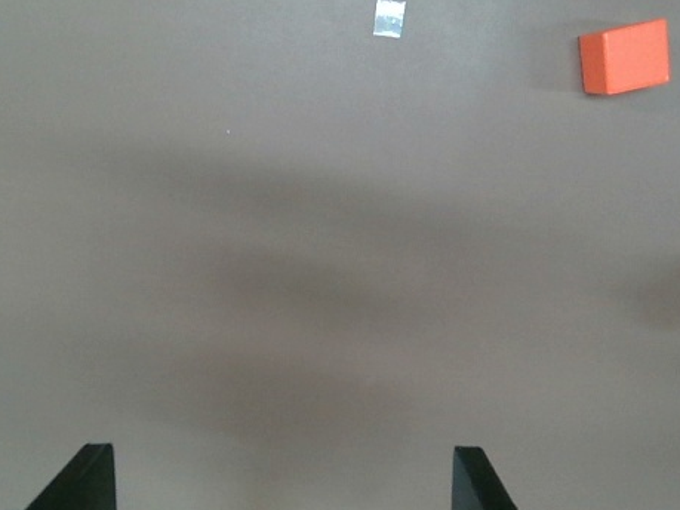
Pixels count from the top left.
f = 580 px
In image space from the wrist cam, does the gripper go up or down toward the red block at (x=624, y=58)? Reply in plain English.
In the camera picture, the vertical way to aim at the red block at (x=624, y=58) is up.
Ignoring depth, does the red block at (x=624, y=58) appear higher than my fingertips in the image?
Yes.
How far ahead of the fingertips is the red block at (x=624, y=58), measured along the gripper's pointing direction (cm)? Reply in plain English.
To be level with the red block at (x=624, y=58), the gripper must still advance 30.7 cm.
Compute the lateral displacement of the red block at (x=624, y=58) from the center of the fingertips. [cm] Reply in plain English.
To be in line with the red block at (x=624, y=58), the fingertips should slide 25.1 cm to the right.
